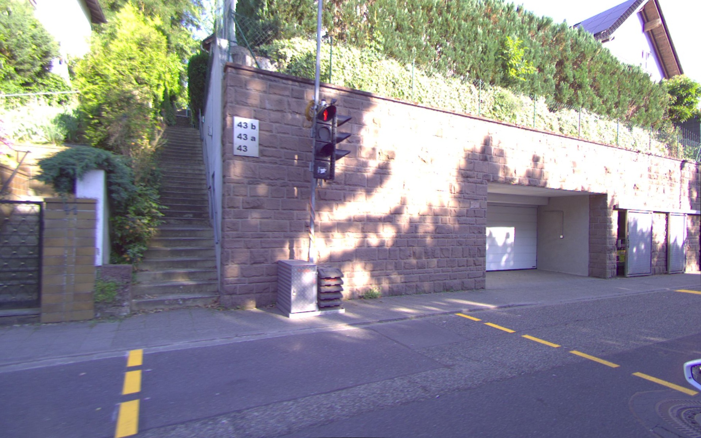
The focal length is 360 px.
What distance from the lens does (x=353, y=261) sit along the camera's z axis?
22.4ft

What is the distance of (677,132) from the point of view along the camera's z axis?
17.1m

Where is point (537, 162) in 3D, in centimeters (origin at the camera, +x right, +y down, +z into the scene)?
(482, -148, 939)

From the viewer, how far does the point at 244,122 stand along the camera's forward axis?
5.98 metres

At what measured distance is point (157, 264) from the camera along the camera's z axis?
21.3ft

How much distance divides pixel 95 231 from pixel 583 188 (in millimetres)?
11895

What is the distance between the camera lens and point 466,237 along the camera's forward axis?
27.2 ft

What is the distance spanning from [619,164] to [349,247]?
9.70 meters

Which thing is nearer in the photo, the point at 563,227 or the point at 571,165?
the point at 571,165

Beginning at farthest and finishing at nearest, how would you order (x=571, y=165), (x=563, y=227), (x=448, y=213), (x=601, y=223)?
(x=563, y=227), (x=601, y=223), (x=571, y=165), (x=448, y=213)

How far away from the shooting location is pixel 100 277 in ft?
16.9

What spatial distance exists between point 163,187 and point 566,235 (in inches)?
493

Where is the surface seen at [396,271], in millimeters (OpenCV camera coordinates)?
(891, 987, 7394)

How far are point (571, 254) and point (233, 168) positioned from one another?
1099cm

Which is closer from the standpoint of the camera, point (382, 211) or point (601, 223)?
point (382, 211)

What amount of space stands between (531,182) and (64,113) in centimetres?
1315

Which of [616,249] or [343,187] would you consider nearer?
[343,187]

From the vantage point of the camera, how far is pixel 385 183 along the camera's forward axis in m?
7.26

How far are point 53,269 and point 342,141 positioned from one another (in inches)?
188

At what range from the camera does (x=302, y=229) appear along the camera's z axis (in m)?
6.45

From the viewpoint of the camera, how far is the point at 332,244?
6686 millimetres

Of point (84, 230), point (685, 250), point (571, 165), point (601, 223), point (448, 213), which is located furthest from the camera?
point (685, 250)

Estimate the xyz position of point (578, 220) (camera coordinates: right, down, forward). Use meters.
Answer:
(7.25, -0.03, 11.56)
